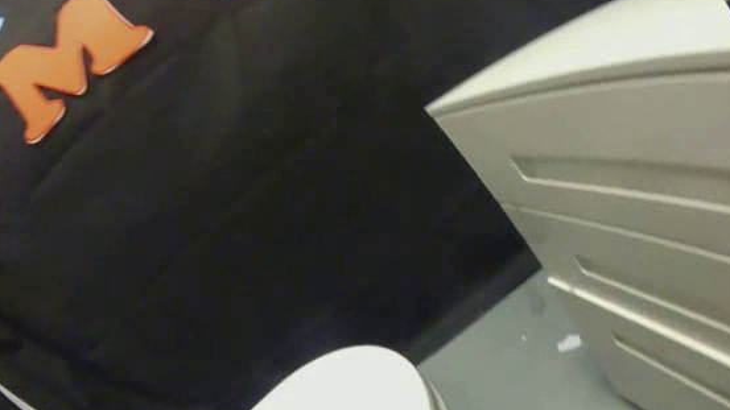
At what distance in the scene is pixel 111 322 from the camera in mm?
1141

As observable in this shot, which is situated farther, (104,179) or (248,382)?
(248,382)

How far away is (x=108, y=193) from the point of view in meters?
1.053

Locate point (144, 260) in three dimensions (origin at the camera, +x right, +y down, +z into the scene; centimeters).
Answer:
(-65.8, 14.8, 113.0)

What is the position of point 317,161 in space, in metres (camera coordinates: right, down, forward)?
(-0.138, -0.147, 1.219)

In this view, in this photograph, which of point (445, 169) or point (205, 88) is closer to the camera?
point (205, 88)

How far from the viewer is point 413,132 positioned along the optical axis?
1.280 meters

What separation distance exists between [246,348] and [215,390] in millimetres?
239

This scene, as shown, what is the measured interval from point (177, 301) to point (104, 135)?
61.7 centimetres

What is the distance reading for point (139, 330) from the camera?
1177mm

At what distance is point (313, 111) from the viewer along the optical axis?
46.36 inches

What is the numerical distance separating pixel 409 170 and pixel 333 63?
446mm

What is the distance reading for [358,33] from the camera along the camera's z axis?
1.149m

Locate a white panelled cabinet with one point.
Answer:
(725, 247)

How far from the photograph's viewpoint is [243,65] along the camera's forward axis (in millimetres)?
1085

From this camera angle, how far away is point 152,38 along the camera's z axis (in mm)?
981

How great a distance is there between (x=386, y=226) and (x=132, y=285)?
32.48 inches
